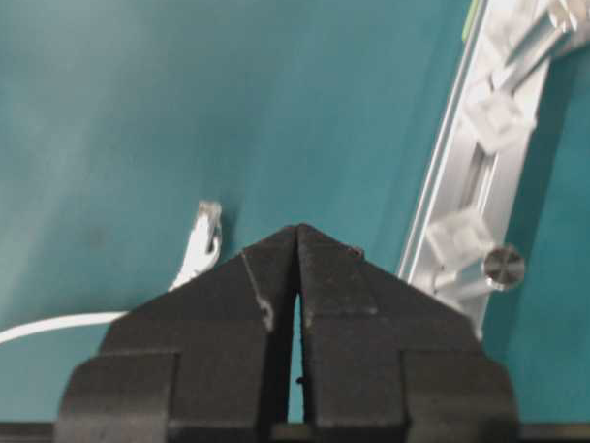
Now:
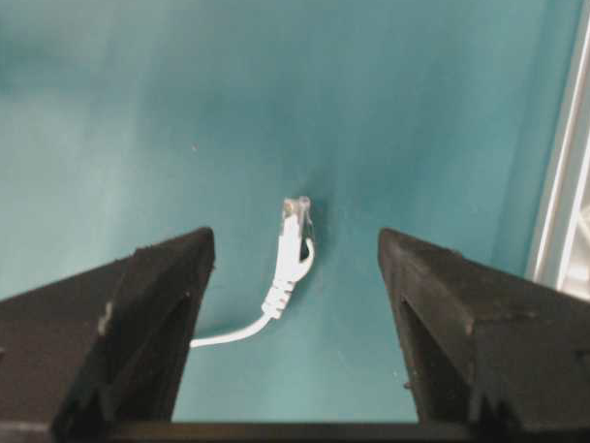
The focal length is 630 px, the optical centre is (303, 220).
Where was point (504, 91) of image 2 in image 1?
[387, 141]
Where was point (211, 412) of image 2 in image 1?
hidden
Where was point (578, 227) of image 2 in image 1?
[427, 236]
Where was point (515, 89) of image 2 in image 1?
[396, 141]
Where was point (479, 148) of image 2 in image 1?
[363, 182]
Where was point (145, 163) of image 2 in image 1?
[88, 161]
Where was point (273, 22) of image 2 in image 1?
[211, 67]
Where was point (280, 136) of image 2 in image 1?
[204, 153]
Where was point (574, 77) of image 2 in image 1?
[439, 135]
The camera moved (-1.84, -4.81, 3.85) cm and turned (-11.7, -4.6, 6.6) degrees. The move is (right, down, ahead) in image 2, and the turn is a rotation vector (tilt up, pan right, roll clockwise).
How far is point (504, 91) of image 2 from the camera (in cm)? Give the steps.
Match in image 1: (387, 141)
Lens distortion: small
Corrected for the turn = (387, 141) rotated by (11.7, 4.6, -6.6) degrees = (427, -10)
Disparity in y = -10 - 91 = -101 px
Pixels from centre = -10 - 220 = -230 px
Depth = (focal length · move down - pixels from centre · move ahead) / disparity = (630 · (-4.81) - (-230) · 3.85) / (-101) = (-3030.3 - (-885.5)) / (-101) = -2144.8 / (-101) = 21.2 cm
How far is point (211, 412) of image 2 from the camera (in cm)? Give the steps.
Match in image 1: hidden, so can't triangulate
Estimated depth ≈ 21.3 cm
